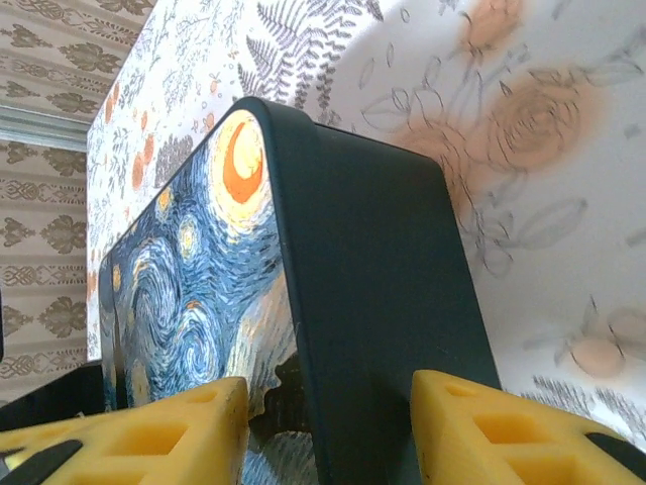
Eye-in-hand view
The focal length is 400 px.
How much more depth does point (x=40, y=103) have than point (x=462, y=178)?
19.4 in
How much more depth does point (x=499, y=37) have than point (x=447, y=364)?
0.8 in
How much more depth does point (x=157, y=257) have than point (x=570, y=312)?
1.2 in
Distance of point (x=499, y=37) relative to point (x=40, y=103)?
29.0 in
Taking 7 in as the threshold, is point (x=157, y=408) beyond it from the camera?
No
In three-dimensional space, how far apart are point (x=157, y=408) and point (x=462, y=178)?
4.4 in
